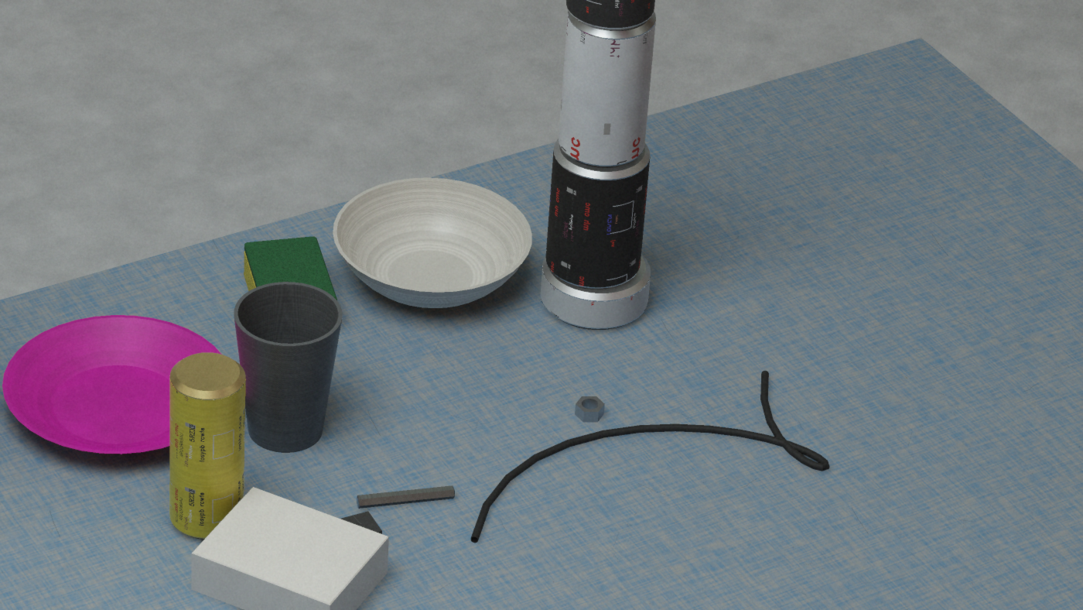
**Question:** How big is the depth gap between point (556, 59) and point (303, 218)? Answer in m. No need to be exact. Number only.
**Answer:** 1.6

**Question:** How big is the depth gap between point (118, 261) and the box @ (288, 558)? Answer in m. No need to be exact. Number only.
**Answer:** 1.6

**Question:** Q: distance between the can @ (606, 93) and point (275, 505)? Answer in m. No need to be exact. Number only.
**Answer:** 0.4

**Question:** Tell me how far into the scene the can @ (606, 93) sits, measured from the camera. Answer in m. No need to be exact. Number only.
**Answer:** 2.8

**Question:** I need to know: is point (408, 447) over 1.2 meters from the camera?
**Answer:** Yes.

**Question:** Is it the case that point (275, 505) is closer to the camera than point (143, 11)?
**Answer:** Yes.

